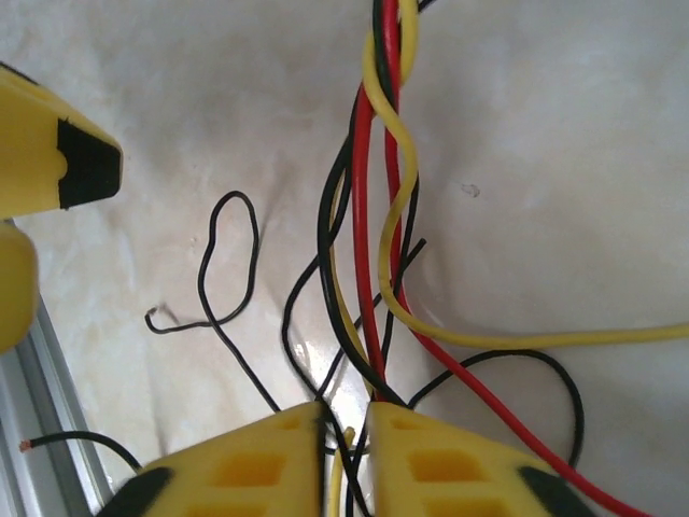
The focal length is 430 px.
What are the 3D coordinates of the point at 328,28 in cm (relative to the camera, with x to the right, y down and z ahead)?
(-0.6, -8.5, 15.3)

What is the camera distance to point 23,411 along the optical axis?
20.0 cm

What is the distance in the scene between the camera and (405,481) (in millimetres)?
61

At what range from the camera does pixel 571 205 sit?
0.11 m

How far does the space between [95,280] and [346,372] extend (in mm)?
129

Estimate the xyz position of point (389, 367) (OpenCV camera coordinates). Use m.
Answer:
(0.013, 0.031, 0.125)

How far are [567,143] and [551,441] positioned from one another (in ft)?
0.25

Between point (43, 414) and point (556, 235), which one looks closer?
point (556, 235)

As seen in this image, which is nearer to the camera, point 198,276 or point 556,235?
point 556,235

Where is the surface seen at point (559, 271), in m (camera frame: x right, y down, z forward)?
(0.055, 0.002, 0.109)

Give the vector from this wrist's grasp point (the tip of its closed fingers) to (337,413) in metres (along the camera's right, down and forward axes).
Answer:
(-0.003, 0.011, 0.037)

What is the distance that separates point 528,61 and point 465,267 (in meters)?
0.06

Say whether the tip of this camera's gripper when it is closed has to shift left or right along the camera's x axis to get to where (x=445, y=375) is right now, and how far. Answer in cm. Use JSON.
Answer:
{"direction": "right", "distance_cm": 2.7}

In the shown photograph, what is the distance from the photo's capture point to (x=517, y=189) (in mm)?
116

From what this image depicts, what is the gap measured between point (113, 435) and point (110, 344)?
1.46 inches

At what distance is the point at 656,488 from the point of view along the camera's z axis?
9.4 cm

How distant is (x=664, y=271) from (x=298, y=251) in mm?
102

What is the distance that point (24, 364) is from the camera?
0.20 metres

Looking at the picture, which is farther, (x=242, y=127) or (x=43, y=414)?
(x=43, y=414)

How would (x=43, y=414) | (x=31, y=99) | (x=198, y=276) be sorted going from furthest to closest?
1. (x=43, y=414)
2. (x=198, y=276)
3. (x=31, y=99)

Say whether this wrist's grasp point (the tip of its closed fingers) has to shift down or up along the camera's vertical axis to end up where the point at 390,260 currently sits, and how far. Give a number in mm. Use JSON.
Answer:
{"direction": "up", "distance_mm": 36}

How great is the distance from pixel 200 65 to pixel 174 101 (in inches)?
0.76

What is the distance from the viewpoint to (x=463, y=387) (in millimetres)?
115

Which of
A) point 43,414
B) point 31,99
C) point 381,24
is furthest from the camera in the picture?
point 43,414

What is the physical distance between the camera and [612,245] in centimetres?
10.5

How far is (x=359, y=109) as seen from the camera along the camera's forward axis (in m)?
0.08

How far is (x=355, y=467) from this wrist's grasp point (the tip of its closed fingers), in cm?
3.8
